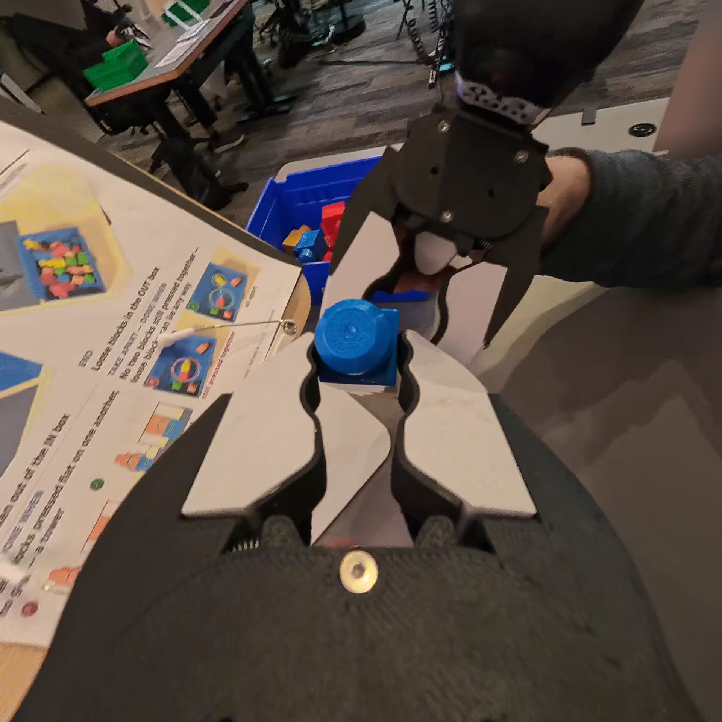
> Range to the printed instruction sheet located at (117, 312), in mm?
212mm
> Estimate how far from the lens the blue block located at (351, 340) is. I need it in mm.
101mm
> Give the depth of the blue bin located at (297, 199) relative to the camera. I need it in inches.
21.3in
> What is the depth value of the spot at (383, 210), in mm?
160mm
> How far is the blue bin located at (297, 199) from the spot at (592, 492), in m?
0.589m
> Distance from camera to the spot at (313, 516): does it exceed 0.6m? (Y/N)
N
